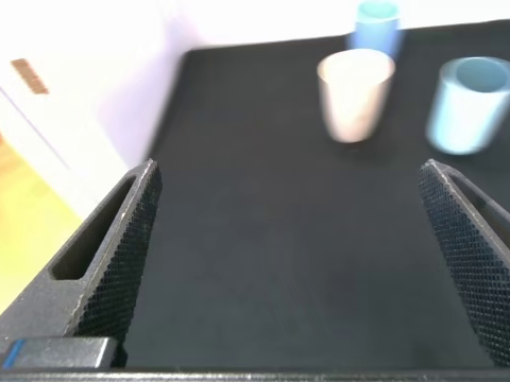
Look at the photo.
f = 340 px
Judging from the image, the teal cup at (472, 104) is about 11.6 cm long.
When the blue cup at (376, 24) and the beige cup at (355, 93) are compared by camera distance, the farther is the blue cup.
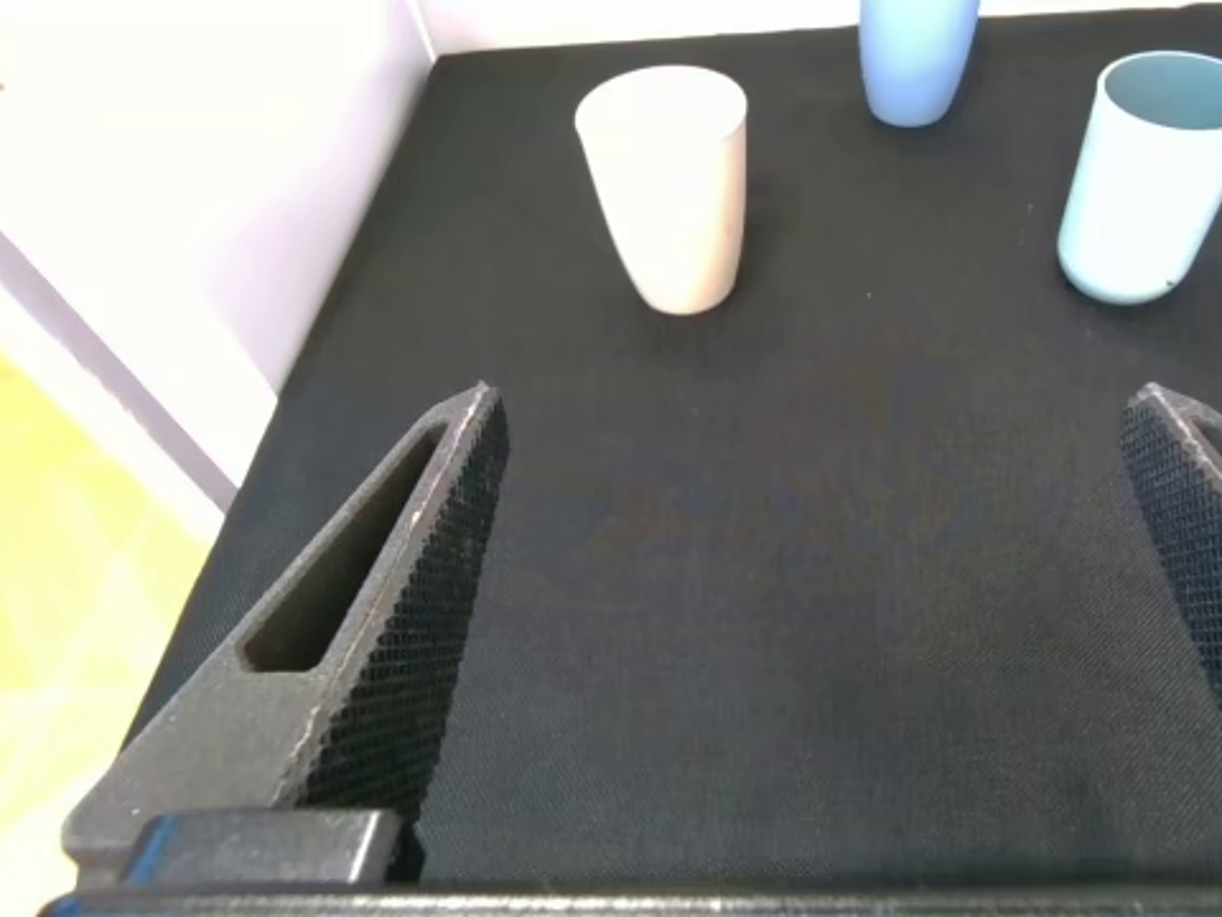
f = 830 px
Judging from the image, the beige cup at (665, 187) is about 11.6 cm long.
